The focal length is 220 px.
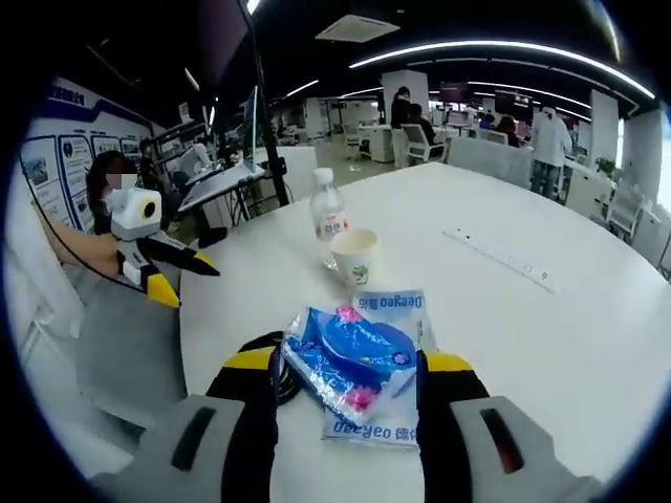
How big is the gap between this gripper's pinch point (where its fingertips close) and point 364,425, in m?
0.119

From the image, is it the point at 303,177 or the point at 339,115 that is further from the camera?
the point at 339,115

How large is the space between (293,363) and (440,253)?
33.1cm

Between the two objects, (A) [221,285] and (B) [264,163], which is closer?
(A) [221,285]

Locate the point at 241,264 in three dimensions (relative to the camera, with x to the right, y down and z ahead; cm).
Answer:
(-23.3, 2.3, 45.4)

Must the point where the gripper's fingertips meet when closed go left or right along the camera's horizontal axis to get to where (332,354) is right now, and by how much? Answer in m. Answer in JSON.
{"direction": "left", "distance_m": 0.026}

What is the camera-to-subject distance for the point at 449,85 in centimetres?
235.1

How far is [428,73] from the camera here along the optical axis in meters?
3.830

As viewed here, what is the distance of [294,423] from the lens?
0.615 feet

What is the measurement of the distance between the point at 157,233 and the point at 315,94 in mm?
5882

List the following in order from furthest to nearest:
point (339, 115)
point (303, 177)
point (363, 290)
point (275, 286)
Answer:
1. point (339, 115)
2. point (303, 177)
3. point (275, 286)
4. point (363, 290)

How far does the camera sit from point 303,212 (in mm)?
642

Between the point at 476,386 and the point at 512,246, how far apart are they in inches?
18.30

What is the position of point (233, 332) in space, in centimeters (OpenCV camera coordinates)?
(-17.9, 12.4, 30.1)

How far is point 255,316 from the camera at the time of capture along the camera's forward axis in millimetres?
327

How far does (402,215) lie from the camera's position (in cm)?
55.0

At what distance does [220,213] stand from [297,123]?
14.498ft

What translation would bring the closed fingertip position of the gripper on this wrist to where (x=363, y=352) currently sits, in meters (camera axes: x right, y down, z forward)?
(0.008, 0.056, 0.106)

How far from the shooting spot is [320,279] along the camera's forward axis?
0.388 m

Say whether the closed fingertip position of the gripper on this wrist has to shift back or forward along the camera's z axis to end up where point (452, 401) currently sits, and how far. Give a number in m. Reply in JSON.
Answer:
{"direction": "back", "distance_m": 0.071}

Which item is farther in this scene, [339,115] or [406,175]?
[339,115]

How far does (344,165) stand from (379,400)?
4.592 meters

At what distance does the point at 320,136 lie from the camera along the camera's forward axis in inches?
200.68

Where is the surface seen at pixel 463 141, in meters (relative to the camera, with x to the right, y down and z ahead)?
(0.597, -0.571, 0.900)

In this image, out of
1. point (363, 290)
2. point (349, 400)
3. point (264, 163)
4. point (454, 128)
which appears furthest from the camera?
point (454, 128)

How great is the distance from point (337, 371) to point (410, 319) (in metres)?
0.121

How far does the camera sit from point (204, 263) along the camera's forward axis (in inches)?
10.61
